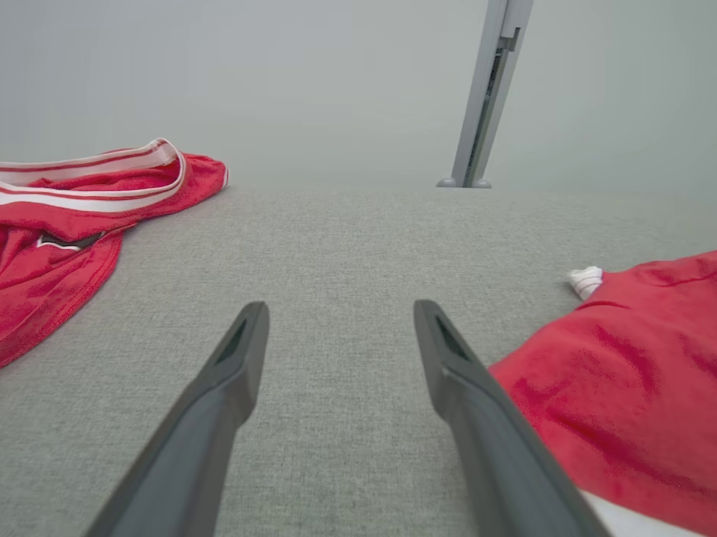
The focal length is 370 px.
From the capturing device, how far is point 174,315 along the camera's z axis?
23.0cm

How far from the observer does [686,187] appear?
78.7 cm

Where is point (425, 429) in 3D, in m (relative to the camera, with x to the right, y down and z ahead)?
(0.032, 0.078, 0.174)

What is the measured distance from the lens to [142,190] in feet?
1.016

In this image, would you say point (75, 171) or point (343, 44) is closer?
point (75, 171)

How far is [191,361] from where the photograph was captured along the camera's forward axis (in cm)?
20.1

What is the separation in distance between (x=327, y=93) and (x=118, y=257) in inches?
20.22

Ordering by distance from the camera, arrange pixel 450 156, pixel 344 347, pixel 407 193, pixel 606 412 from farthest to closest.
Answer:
pixel 450 156 > pixel 407 193 > pixel 344 347 > pixel 606 412

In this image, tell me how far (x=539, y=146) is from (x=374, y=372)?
706 millimetres

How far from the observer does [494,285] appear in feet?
0.863

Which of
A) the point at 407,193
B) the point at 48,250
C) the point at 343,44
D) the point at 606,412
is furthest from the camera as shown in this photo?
the point at 343,44

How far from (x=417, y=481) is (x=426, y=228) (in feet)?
0.721

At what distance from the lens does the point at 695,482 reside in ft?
0.435

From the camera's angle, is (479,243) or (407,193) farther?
(407,193)

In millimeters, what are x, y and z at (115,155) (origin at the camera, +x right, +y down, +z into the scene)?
(-213, -100, 315)

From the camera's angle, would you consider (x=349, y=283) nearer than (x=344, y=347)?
No

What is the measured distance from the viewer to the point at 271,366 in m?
0.199

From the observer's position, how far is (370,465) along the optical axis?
16.1cm

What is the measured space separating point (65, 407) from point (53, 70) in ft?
2.420

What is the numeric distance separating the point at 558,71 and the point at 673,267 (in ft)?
1.898

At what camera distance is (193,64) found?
637 millimetres

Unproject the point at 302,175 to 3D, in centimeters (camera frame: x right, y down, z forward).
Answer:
(-11.6, -19.3, 76.3)

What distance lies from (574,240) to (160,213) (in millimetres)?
375
